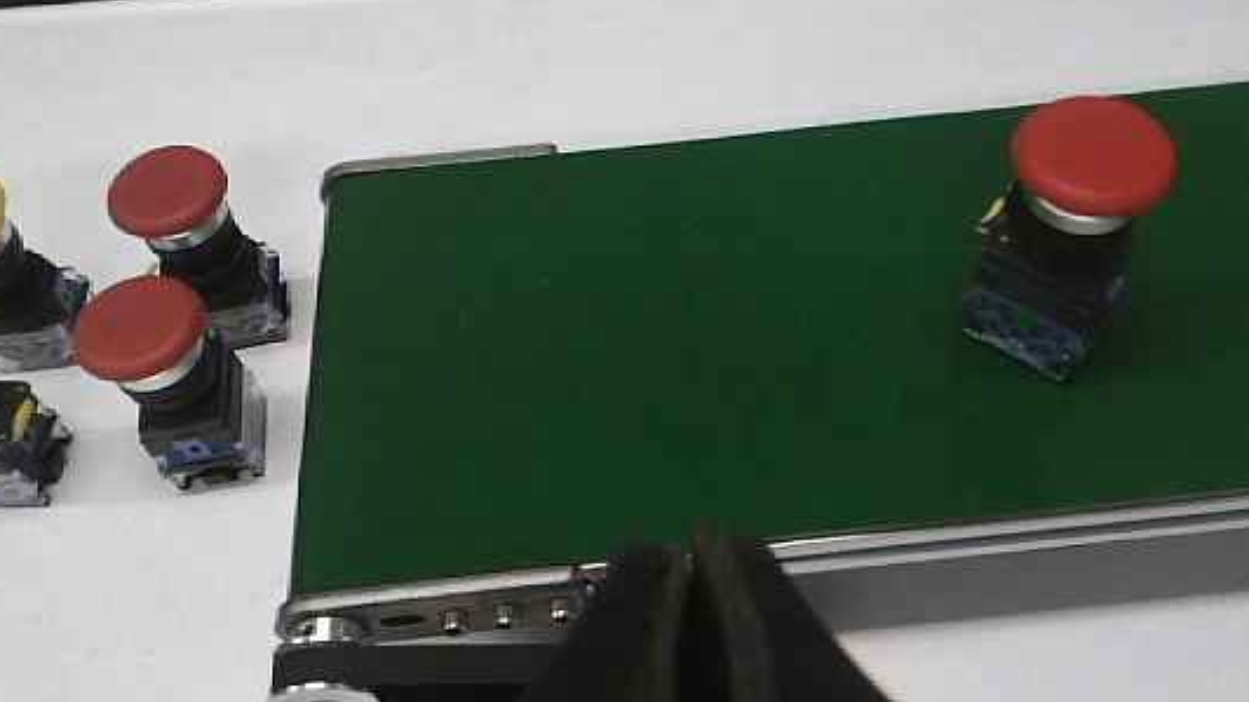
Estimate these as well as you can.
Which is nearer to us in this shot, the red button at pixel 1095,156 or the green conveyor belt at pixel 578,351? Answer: The red button
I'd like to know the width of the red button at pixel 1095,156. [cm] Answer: Approx. 3.9 centimeters
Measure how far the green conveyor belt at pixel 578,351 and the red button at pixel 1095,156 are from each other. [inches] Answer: Approx. 6.0 inches
